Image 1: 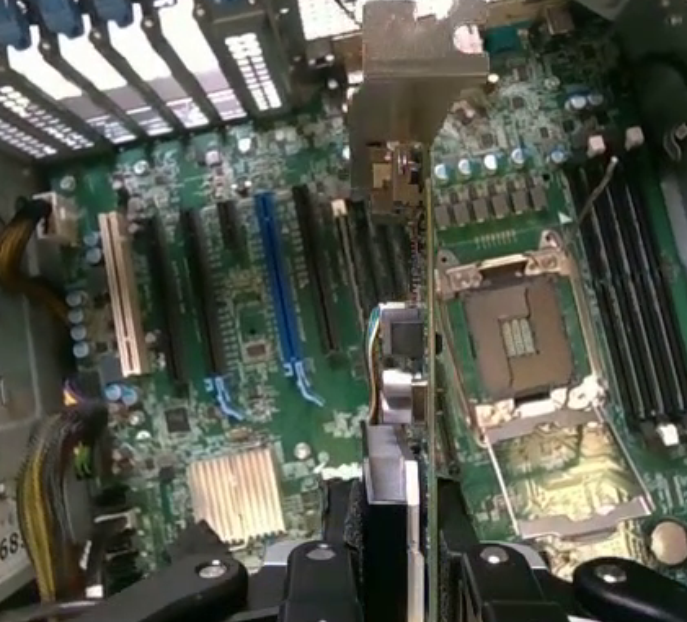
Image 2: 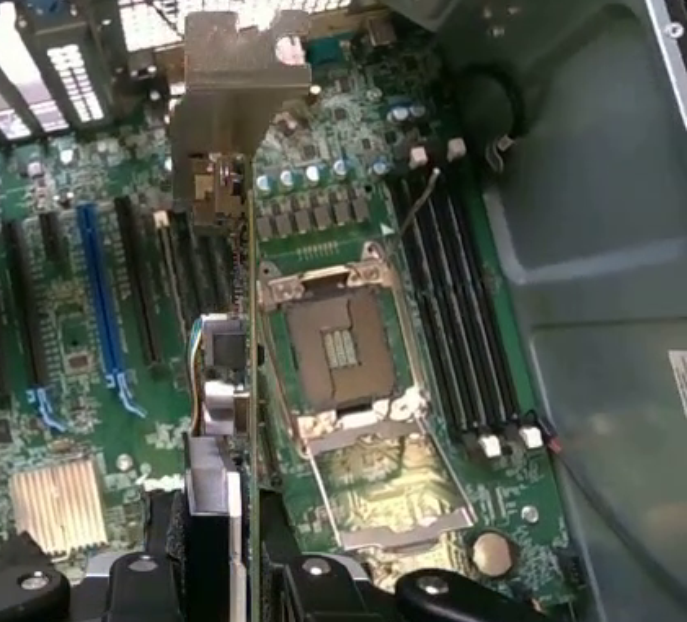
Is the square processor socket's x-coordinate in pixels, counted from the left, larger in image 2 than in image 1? no
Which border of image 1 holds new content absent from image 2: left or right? left
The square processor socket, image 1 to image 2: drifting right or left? left
